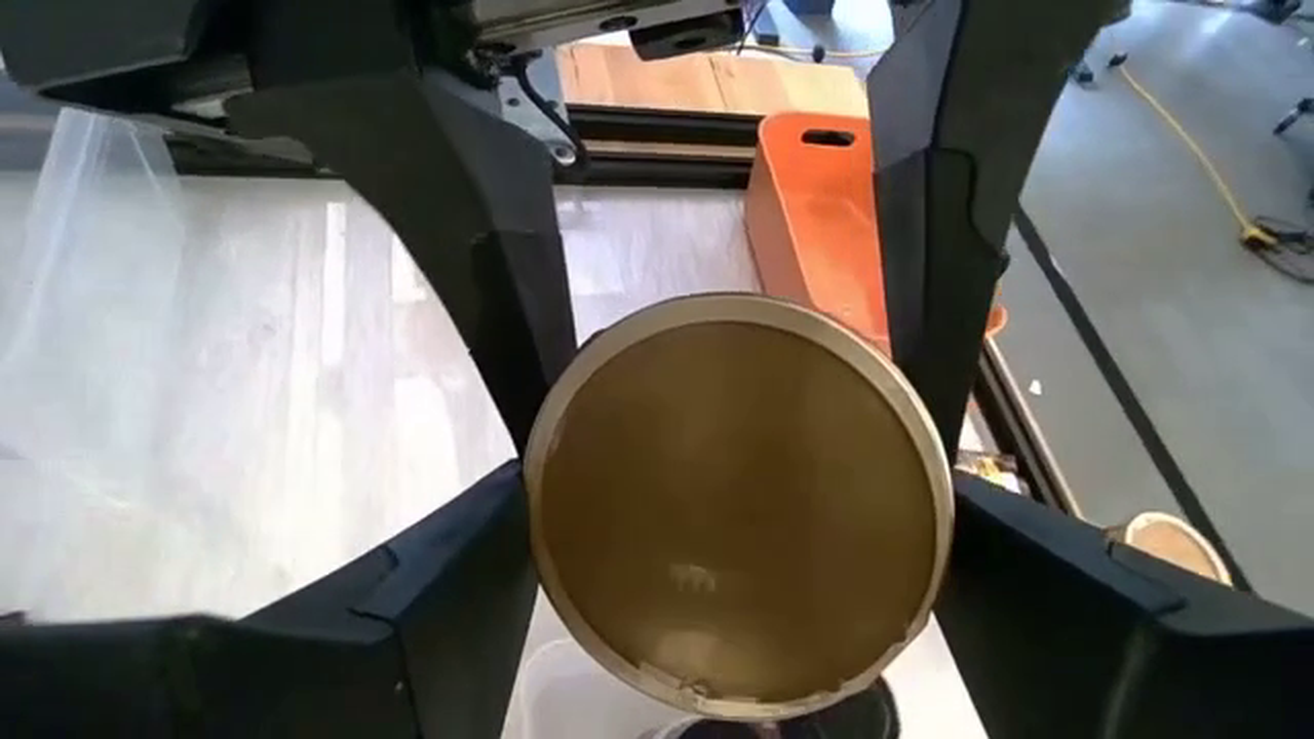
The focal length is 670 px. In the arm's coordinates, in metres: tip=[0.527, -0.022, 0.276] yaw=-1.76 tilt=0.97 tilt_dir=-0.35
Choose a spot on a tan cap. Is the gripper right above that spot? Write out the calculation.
Tan cap: at (742, 503)
Going straight down, the gripper lands at: (732, 483)
Gap right in the image ≈ -0.002 m
Gap up in the image ≈ -0.009 m
Image right, in the arm's axes = (cos(yaw), sin(yaw)) = (cos(-1.76), sin(-1.76)) = (-0.188, -0.982)
Image up, in the arm's axes = (-sin(yaw), cos(yaw)) = (0.982, -0.188)
Move = gap right × image right + gap up × image up = -0.002 × (-0.188, -0.982) + (-0.009) × (0.982, -0.188) = (-0.008, 0.004) m
New position = tip + move = (0.527, -0.022) + (-0.008, 0.004) = (0.519, -0.018) m
Length of the move = √((-0.008)² + 0.004²) = 0.009 m
Lined up (within 0.02 m)? 0.009 < 0.02, so yes
